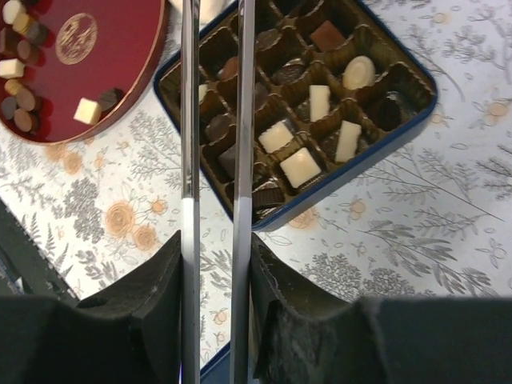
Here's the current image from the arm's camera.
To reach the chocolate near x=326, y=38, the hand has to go right.
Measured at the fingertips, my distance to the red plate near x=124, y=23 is 378mm.
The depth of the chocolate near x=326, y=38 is 311mm.
